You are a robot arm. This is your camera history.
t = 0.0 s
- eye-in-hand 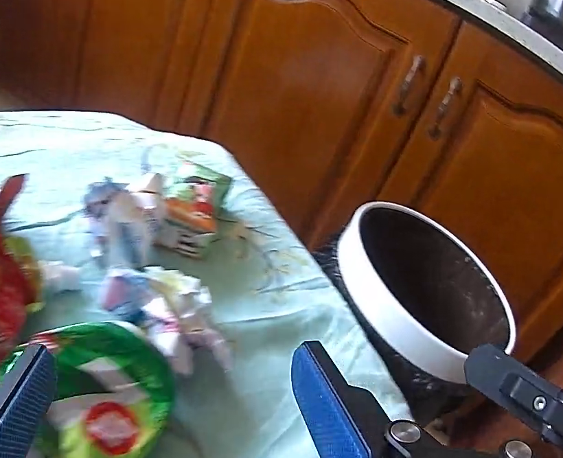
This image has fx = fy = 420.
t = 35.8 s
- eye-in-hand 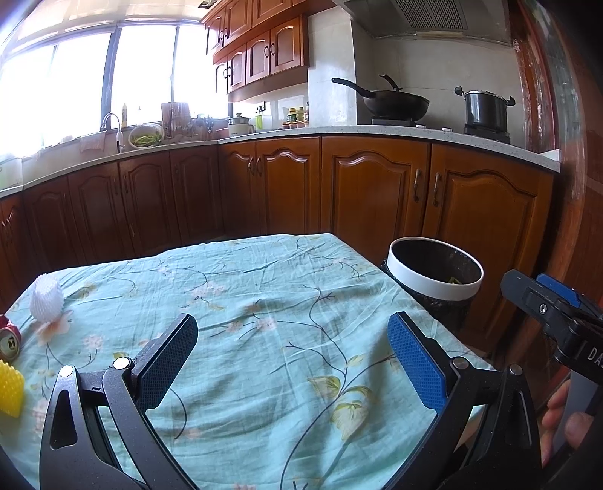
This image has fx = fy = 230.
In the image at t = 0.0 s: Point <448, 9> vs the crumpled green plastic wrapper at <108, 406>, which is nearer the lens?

crumpled green plastic wrapper at <108, 406>

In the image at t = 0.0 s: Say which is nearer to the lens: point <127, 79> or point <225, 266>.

point <225, 266>

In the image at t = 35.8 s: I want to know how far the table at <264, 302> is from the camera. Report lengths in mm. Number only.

328

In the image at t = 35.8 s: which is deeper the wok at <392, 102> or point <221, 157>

point <221, 157>

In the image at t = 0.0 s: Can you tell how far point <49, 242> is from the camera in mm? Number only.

261

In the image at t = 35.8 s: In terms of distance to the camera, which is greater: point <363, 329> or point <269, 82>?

point <269, 82>

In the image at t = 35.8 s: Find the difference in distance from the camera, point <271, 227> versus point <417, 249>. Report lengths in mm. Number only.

849

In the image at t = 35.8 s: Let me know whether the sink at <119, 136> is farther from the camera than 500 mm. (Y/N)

Y.

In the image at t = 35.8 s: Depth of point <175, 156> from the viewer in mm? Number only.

1312

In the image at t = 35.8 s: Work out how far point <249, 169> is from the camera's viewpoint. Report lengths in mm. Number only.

1310

